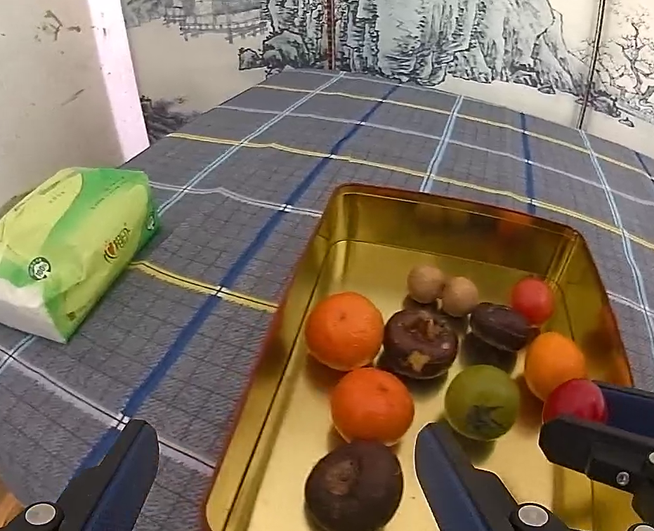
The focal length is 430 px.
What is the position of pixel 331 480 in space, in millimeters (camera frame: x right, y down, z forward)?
(3, 84, 155)

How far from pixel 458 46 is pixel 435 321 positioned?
2.165 ft

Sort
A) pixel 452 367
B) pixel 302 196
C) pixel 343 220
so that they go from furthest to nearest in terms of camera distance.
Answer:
pixel 302 196, pixel 343 220, pixel 452 367

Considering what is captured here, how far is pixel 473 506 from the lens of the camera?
76 mm

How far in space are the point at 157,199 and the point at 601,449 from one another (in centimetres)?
37.3

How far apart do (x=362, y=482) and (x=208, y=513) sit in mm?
60

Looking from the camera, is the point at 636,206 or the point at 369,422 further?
the point at 636,206

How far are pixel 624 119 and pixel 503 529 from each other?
0.853 meters

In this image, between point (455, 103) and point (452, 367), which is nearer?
point (452, 367)

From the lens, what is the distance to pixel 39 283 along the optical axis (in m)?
0.220

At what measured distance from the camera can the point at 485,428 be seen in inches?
7.00

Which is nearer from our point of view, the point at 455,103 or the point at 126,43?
the point at 455,103

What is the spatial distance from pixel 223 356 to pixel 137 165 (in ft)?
0.939

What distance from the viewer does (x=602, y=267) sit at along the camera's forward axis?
31.2 centimetres

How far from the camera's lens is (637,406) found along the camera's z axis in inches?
5.21

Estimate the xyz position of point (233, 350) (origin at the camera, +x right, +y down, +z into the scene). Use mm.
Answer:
(-53, 48, 239)

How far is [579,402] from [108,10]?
1.101m

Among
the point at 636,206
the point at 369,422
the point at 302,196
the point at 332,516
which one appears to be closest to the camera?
the point at 332,516

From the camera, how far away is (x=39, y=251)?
22.8 cm

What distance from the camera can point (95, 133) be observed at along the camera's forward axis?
0.937 meters

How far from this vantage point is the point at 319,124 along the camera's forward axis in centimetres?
50.7

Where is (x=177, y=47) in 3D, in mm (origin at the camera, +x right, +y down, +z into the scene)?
(-314, -491, 830)

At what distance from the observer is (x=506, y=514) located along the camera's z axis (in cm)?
7.2
